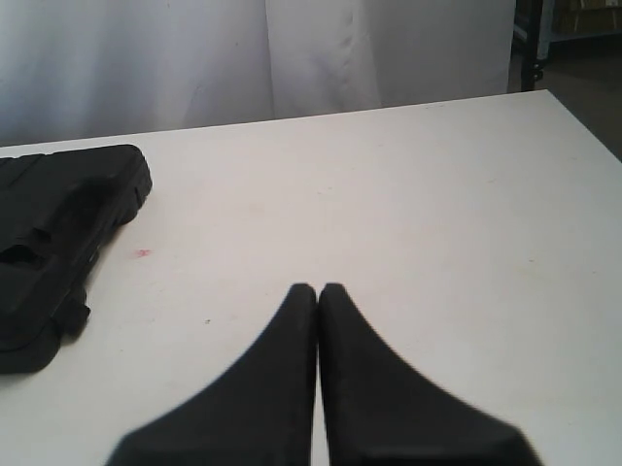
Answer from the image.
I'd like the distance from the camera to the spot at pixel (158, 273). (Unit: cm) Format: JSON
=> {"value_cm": 43.1}
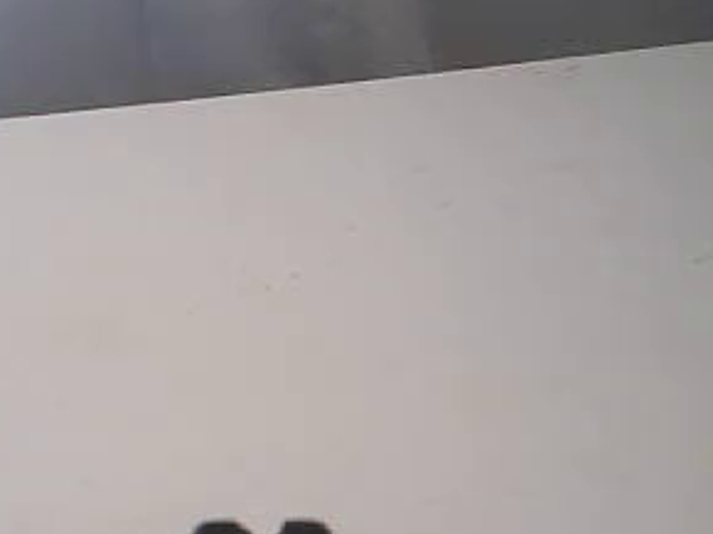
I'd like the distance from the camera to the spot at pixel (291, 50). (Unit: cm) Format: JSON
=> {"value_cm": 80.6}
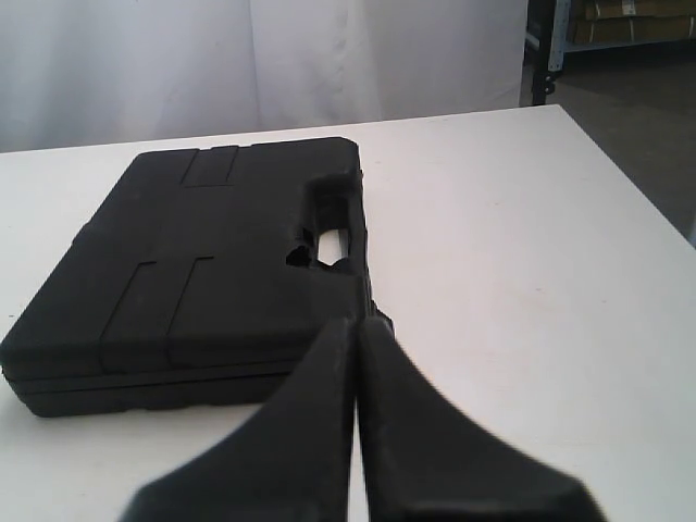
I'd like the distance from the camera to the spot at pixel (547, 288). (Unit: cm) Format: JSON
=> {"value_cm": 39.9}
